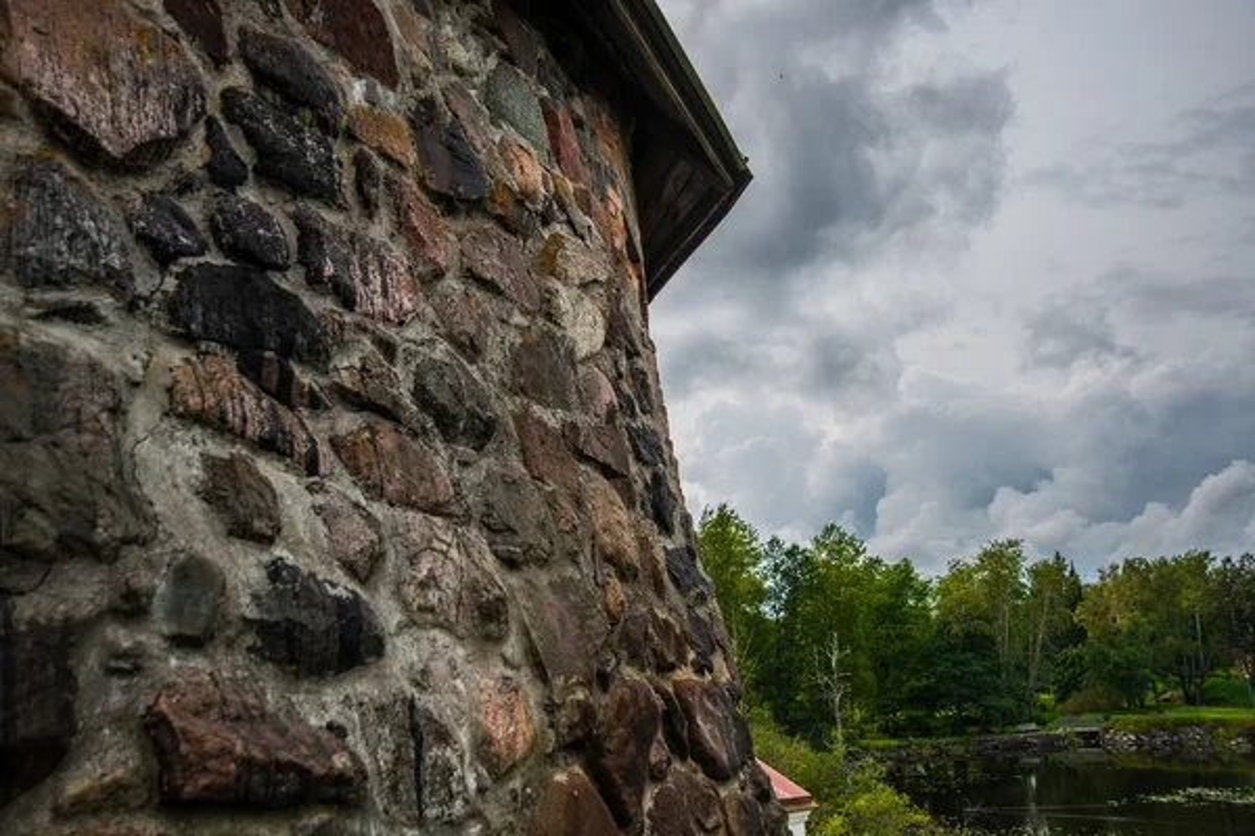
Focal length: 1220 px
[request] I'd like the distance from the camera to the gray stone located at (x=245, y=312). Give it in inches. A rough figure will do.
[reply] 91 inches.
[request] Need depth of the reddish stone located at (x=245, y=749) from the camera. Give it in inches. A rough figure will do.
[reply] 87 inches.
